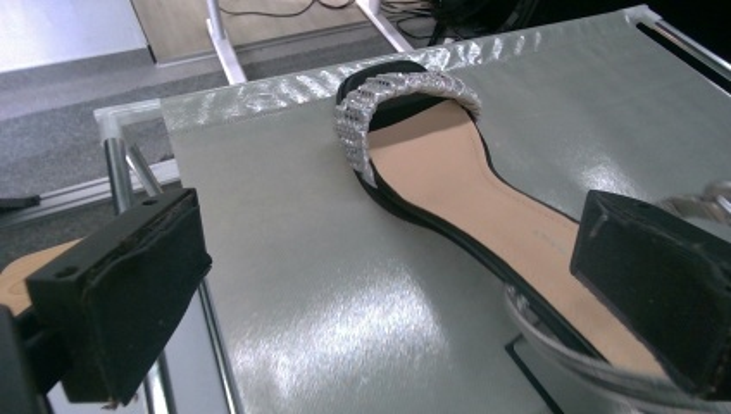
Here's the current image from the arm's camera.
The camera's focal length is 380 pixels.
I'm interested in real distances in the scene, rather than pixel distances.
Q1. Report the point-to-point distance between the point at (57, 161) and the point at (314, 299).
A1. About 1.418m.

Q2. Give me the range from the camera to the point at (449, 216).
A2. About 0.188m.

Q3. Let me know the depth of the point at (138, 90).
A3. About 1.398m.

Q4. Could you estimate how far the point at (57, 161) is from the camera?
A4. About 1.196m.

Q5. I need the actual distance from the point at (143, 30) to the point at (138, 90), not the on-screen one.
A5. About 0.332m.

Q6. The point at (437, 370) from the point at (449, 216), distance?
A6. About 0.072m.

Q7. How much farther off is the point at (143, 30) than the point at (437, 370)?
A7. About 1.371m.

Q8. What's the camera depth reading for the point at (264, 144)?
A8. About 0.226m.

